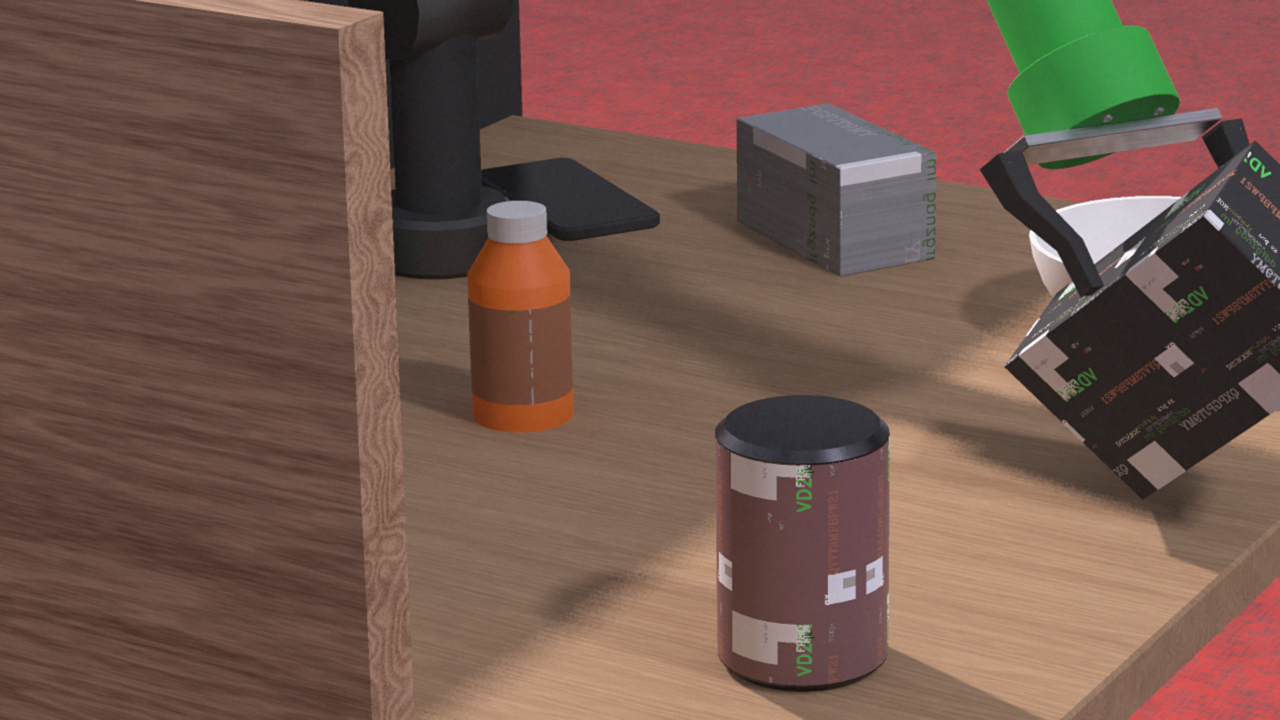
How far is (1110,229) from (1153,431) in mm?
331

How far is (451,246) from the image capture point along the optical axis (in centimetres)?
197.0

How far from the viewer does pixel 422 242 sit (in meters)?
1.97

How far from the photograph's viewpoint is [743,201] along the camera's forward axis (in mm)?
2061

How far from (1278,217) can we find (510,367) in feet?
1.35

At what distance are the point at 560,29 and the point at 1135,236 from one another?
405.1cm

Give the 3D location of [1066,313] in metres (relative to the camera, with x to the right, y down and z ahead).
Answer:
(0.200, -0.022, 1.602)

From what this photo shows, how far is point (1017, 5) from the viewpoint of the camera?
162.1 cm

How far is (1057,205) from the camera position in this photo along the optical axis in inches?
82.41

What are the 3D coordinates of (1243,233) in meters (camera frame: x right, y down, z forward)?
(0.268, -0.056, 1.518)

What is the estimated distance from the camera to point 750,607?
1.45 metres

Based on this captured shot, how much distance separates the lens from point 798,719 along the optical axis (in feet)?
4.69

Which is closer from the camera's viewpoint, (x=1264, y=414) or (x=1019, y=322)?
(x=1264, y=414)

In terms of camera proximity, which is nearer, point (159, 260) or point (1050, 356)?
point (159, 260)

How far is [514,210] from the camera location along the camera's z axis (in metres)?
1.73

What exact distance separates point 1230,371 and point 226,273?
0.74 metres

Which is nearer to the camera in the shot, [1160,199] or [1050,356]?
[1050,356]
